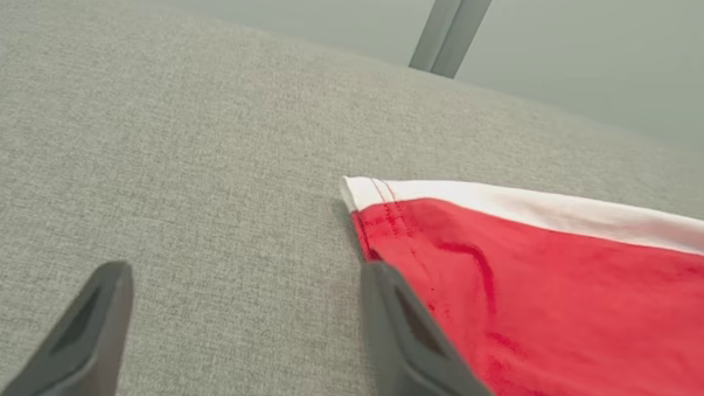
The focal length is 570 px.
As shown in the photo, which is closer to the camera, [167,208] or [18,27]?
[167,208]

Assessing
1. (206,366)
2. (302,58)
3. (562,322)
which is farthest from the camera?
(302,58)

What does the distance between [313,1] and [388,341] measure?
2.400 feet

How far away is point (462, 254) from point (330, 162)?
0.092 meters

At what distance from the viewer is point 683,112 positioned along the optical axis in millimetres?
903

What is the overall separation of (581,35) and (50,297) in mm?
800

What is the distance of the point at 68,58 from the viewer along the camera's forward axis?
31.5cm

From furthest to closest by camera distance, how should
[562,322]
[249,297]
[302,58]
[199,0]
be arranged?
1. [199,0]
2. [302,58]
3. [562,322]
4. [249,297]

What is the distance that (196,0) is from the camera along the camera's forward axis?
2.446ft

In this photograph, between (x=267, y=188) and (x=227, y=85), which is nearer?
(x=267, y=188)

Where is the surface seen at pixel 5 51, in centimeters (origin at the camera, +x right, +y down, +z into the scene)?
(-19.9, -8.7, 30.2)

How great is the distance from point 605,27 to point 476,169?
22.60 inches

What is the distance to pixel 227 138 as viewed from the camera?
0.295 m

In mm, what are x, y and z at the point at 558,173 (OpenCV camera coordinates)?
(123, -14, 380)

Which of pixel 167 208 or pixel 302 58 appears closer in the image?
pixel 167 208

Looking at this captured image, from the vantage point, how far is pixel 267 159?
0.955 feet

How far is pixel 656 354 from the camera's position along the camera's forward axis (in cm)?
24.7

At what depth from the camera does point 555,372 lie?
218 millimetres

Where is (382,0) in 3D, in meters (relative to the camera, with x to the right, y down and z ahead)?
(0.035, -0.253, 0.774)

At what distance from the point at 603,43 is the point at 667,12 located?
0.251 ft

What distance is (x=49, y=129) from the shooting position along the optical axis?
0.255 meters

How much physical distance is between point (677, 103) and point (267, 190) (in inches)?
31.42

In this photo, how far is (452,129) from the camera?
0.390 meters
